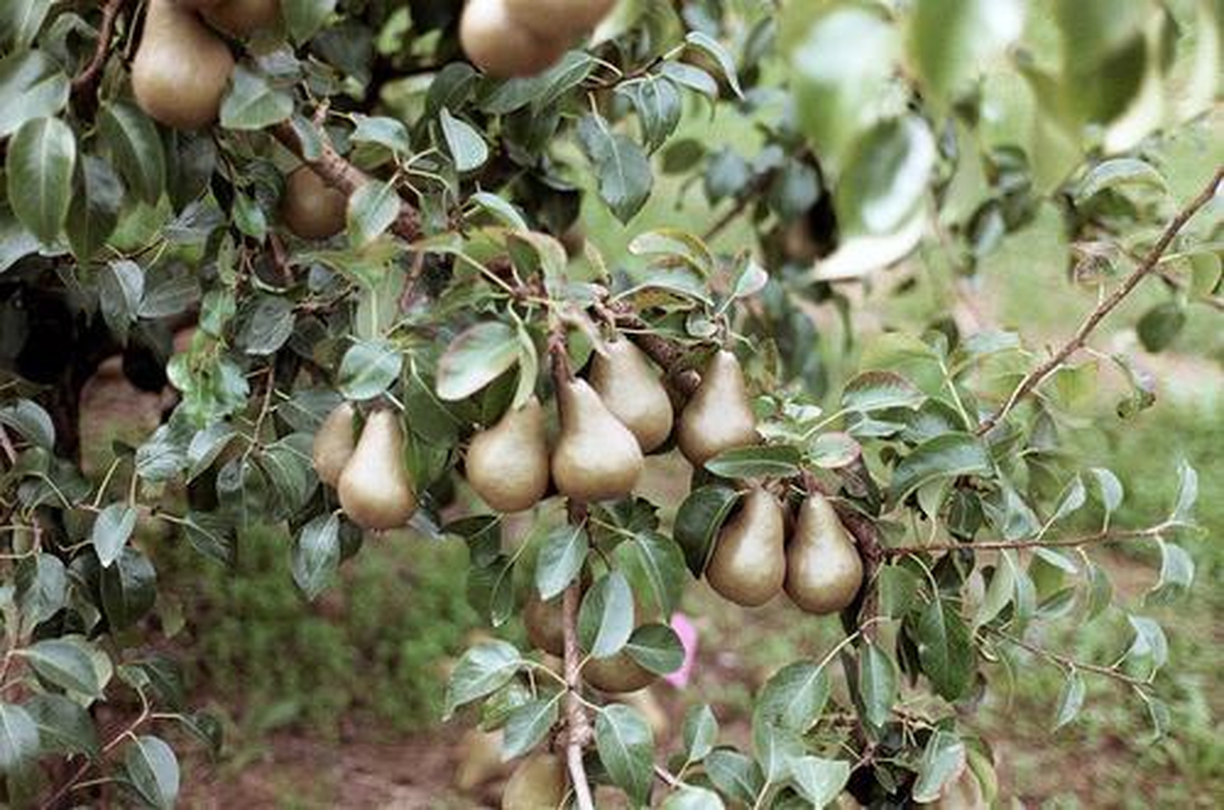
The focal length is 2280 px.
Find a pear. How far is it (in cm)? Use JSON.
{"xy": [750, 551], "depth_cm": 175.2}
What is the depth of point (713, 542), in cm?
178.1
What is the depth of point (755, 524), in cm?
176.0
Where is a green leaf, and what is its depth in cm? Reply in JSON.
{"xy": [938, 463], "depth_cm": 174.2}
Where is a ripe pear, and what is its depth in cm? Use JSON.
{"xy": [821, 559], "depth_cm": 175.6}
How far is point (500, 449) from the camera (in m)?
1.609
